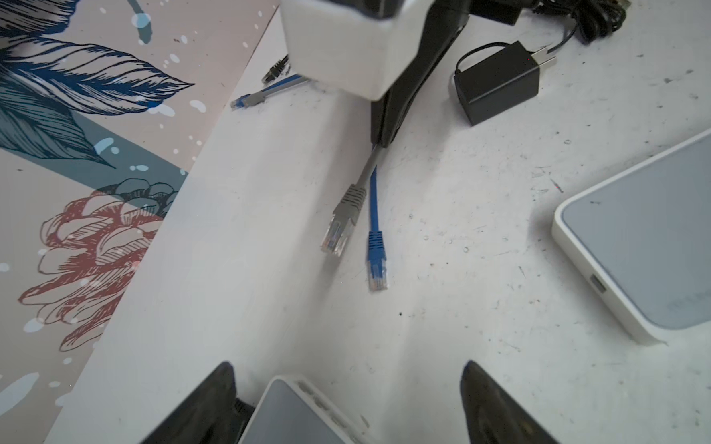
Q1. Let me know the depth of the switch near [294, 425]. Answer in a sentence.
A1. The image puts the switch near [294, 425] at a depth of 170 millimeters.

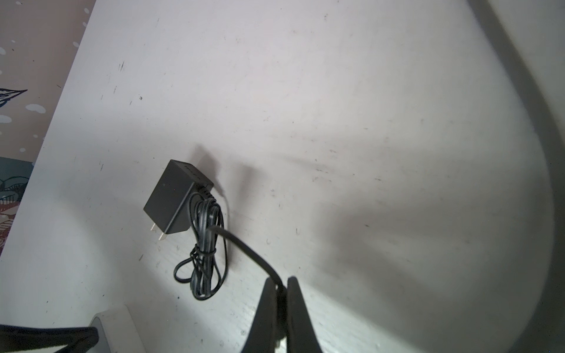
Q2. Let me know the depth of pixel [92, 195]. Tell me briefly.
A2. The image puts pixel [92, 195] at a depth of 278 millimeters.

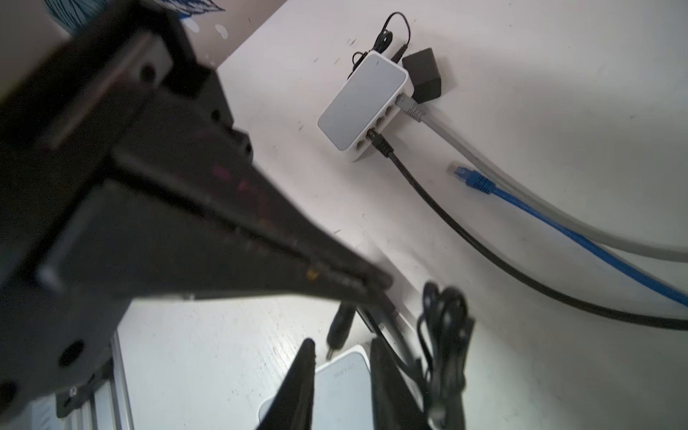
Q3. Let me know the depth of the black Ethernet lead near [382, 143]. Answer in a sentence.
A3. The image puts the black Ethernet lead near [382, 143] at a depth of 251 millimeters.

